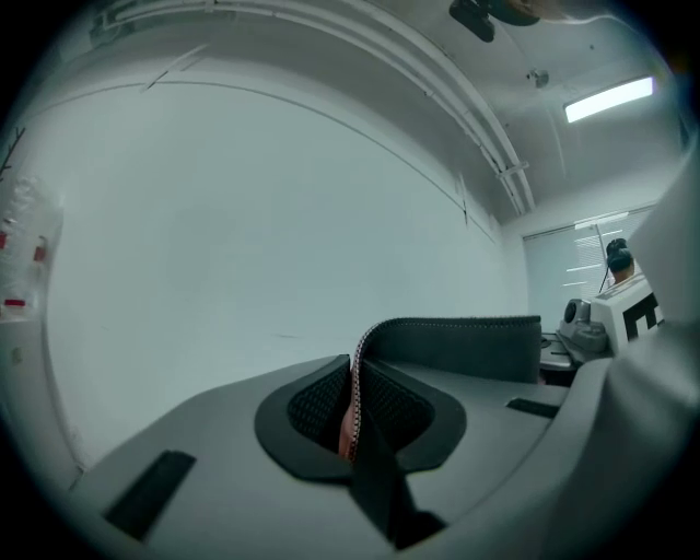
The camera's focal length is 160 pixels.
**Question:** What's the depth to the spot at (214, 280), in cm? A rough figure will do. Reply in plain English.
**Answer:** The depth of the spot at (214, 280) is 41 centimetres.

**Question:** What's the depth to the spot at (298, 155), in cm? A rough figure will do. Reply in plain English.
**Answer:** The depth of the spot at (298, 155) is 58 centimetres.

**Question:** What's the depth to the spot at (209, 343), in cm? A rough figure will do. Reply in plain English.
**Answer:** The depth of the spot at (209, 343) is 38 centimetres.

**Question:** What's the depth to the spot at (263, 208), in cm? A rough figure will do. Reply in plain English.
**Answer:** The depth of the spot at (263, 208) is 50 centimetres.

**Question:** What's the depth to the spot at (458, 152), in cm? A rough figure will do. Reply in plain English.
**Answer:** The depth of the spot at (458, 152) is 145 centimetres.

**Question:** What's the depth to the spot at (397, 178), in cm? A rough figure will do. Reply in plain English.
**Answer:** The depth of the spot at (397, 178) is 84 centimetres.

